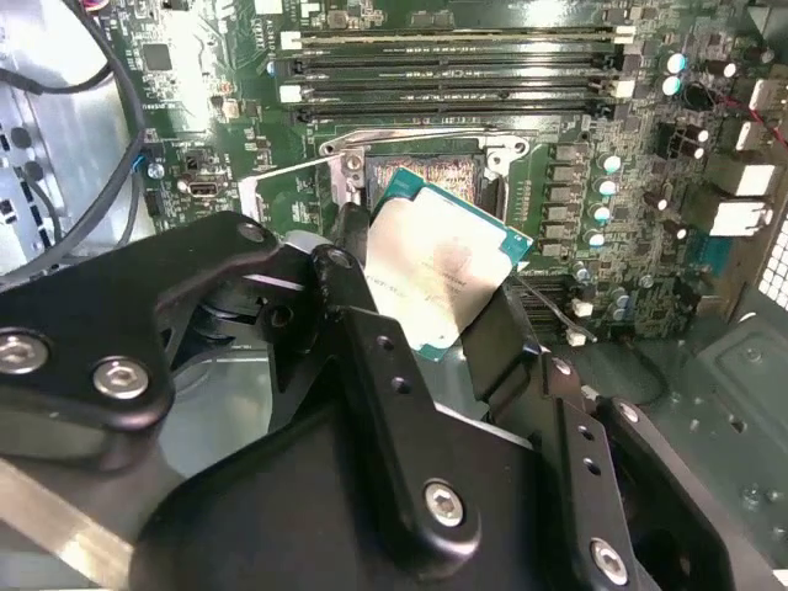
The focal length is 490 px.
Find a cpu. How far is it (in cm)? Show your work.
Location: (437, 277)
Opposite edges: (368, 233), (487, 302)
Span in pixels = √((487 - 368)² + (302 - 233)²) = 138 px
Physical span ≈ 4.2 cm
Distance = focal length · physical span / span in pixels = 490 · 4.2 / 138 = 14.9 cm
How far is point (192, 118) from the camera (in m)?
0.234
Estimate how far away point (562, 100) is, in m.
0.231
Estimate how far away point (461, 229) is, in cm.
13.7
